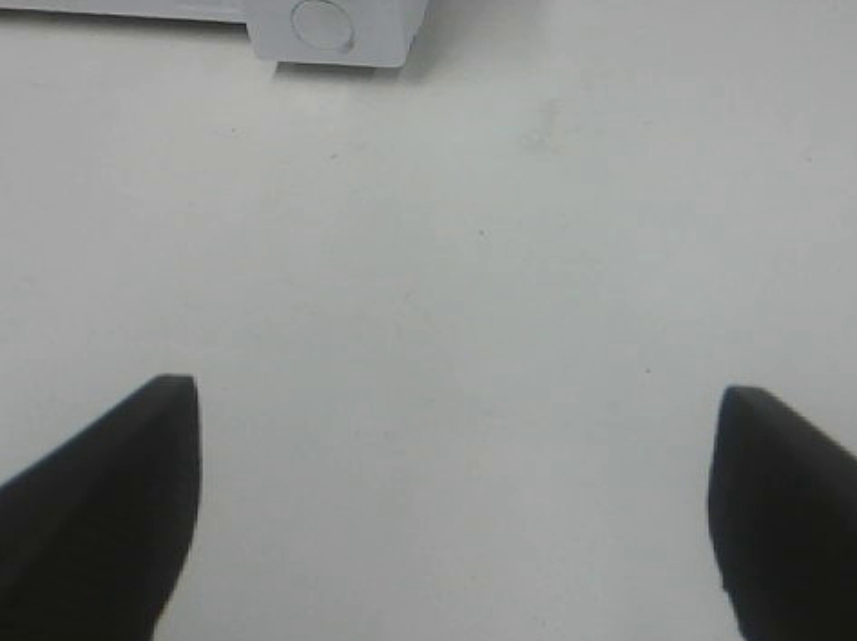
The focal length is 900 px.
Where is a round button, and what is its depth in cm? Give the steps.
Position in the image: (321, 24)
Edge pixels: (291, 21), (353, 27)
Size in pixels = √((353 - 291)² + (27 - 21)²) = 62 px
True size ≈ 3.5 cm
Distance from the camera = focal length · true size / size in pixels = 900 · 3.5 / 62 = 50.8 cm
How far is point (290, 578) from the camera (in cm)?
34.7
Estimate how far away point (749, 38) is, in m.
0.553
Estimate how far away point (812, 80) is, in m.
0.525
